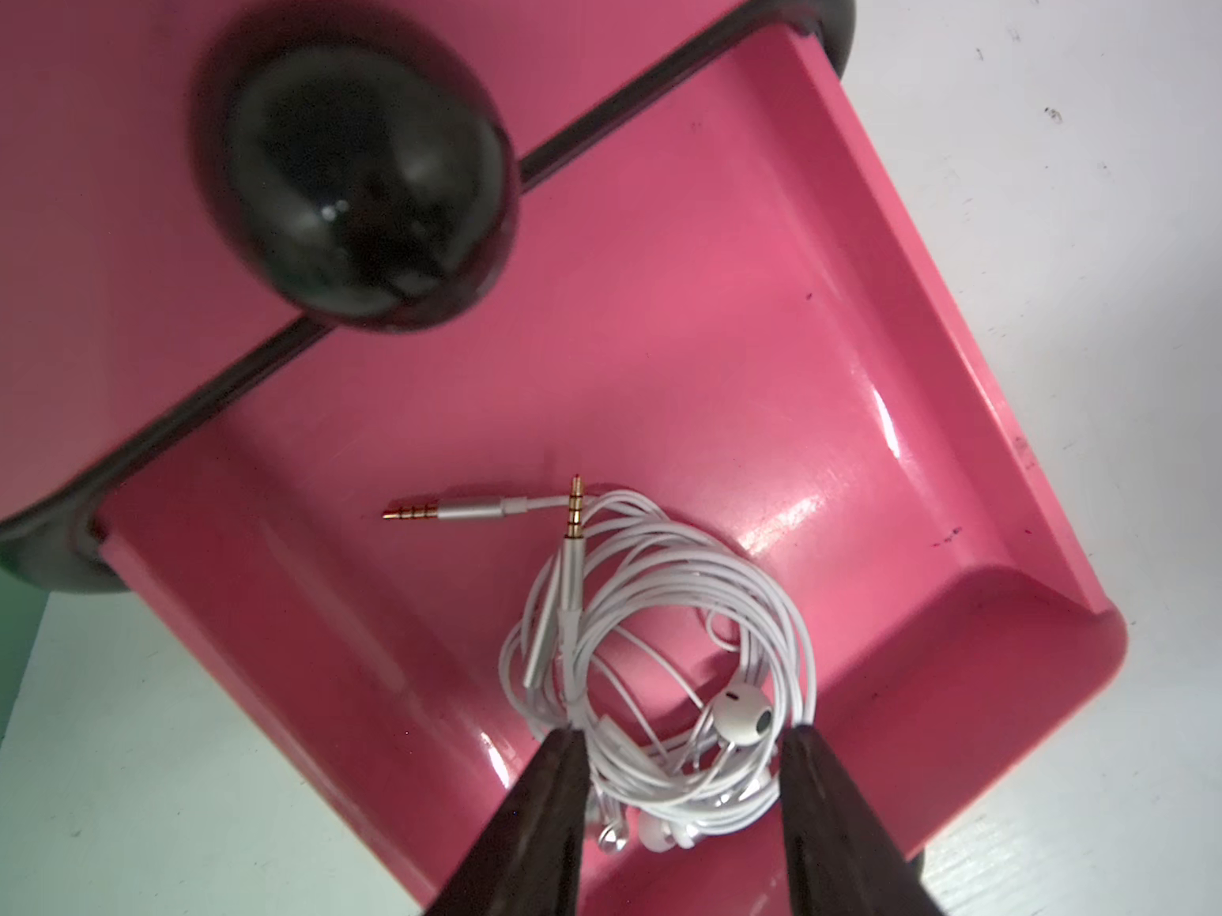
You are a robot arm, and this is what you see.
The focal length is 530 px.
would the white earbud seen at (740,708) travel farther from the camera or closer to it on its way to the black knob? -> Closer.
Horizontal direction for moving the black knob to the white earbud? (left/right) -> Right.
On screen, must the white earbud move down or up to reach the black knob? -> Up.
